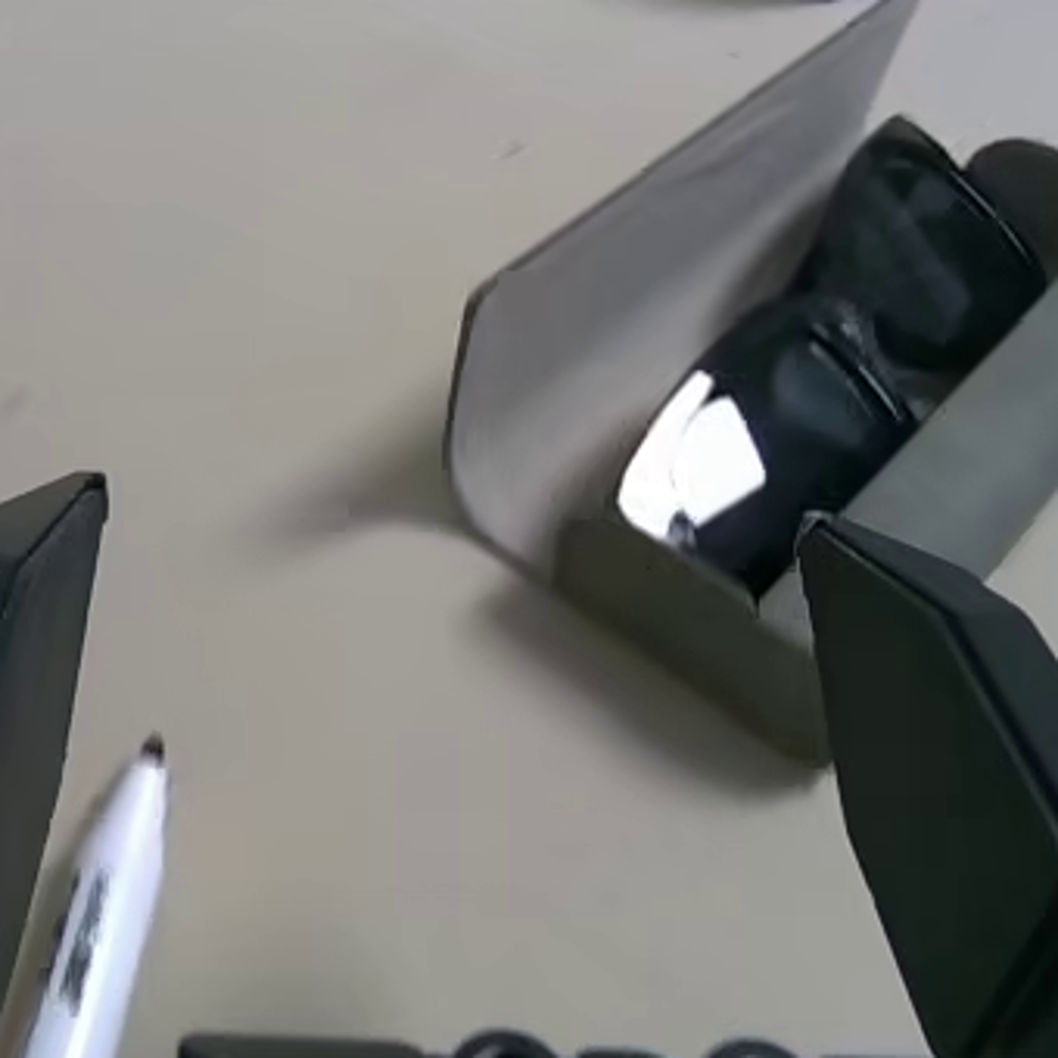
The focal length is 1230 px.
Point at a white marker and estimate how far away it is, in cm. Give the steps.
Position in the image: (60, 1006)
Edge pixels: (50, 972), (131, 994)
Apparent size = √((131 − 50)² + (994 − 972)²) = 84 px
True size ≈ 1.2 cm
Distance from the camera = focal length × true size / apparent size = 1230 × 1.2 / 84 = 17.6 cm
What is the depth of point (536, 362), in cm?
23.0
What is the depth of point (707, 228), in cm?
25.6
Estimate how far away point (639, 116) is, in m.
0.337
